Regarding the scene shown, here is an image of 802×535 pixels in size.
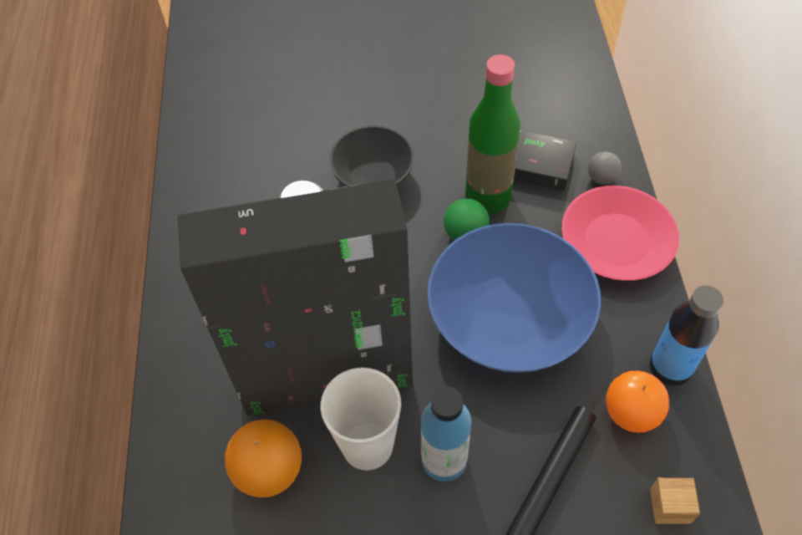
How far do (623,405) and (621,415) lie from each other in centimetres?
1.1

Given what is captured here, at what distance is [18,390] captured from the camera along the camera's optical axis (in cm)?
95.5

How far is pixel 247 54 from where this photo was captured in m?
1.26

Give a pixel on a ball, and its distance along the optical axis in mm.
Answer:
(464, 217), 1023 mm

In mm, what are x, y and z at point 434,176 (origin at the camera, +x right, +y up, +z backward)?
(45, 121, -1128)

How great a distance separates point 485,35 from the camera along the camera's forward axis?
1.27 metres

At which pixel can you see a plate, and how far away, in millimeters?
(621, 231), 1066 millimeters

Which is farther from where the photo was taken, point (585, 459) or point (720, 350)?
point (720, 350)

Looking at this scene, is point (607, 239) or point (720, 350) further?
point (720, 350)

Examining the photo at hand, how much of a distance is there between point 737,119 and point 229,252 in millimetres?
995

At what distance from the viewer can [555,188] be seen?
1.11m

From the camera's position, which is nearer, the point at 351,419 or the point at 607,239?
the point at 351,419

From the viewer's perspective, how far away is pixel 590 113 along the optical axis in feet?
3.88

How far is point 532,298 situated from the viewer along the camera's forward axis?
1.02m

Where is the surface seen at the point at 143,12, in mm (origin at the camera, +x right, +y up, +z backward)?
(-504, 498, -1650)

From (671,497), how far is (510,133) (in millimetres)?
432

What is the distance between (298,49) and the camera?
126.8cm

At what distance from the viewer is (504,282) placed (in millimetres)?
1030

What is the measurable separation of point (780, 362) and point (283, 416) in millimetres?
797
